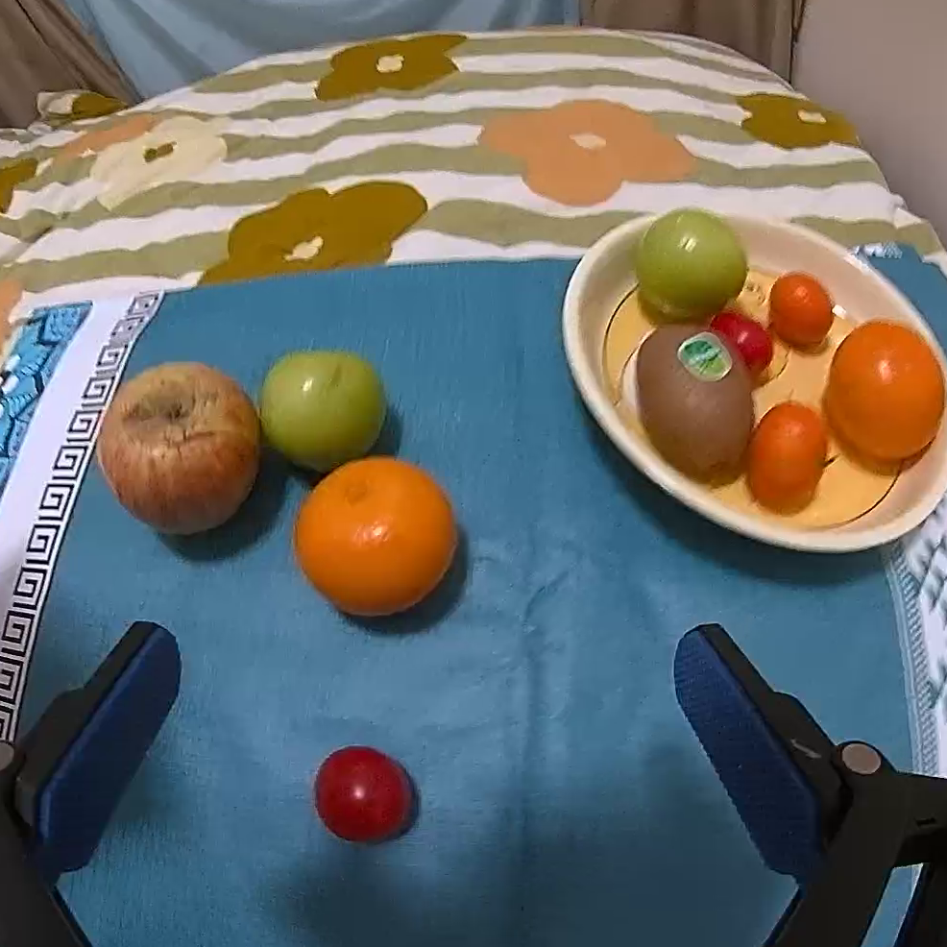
<question>How much is the width of the tangerine at (376, 538)? Use cm.</question>
<answer>5.5</answer>
